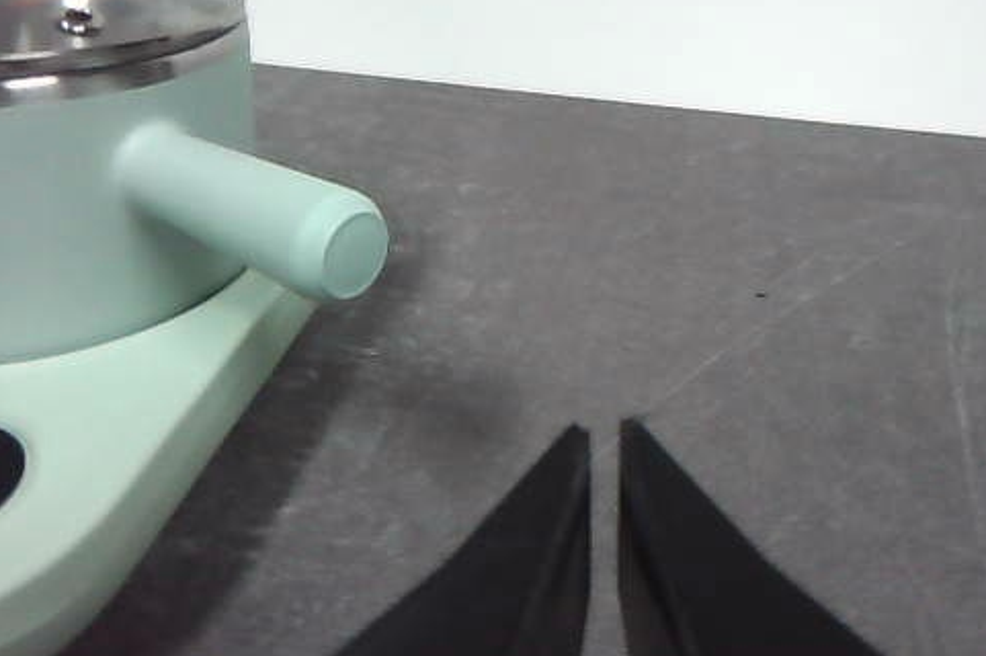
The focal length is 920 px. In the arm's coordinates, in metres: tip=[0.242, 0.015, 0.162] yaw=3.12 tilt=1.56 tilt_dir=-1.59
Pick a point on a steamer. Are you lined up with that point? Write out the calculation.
Steamer: at (52, 216)
Spot straight below the gripper: below the image
Gap right in the image ≈ -0.158 m
Gap up in the image ≈ 0.147 m
Image right, in the arm's axes = (cos(yaw), sin(yaw)) = (cos(3.12), sin(3.12)) = (-1.000, 0.022)
Image up, in the arm's axes = (-sin(yaw), cos(yaw)) = (-0.022, -1.000)
Move = gap right × image right + gap up × image up = -0.158 × (-1.000, 0.022) + 0.147 × (-0.022, -1.000) = (0.155, -0.150) m
Target = tip + move = (0.242, 0.015) + (0.155, -0.150) = (0.397, -0.135) m
Length of the move = √(0.155² + (-0.150)²) = 0.216 m
Lined up (within 0.02 m)? 0.216 ≥ 0.02, so no
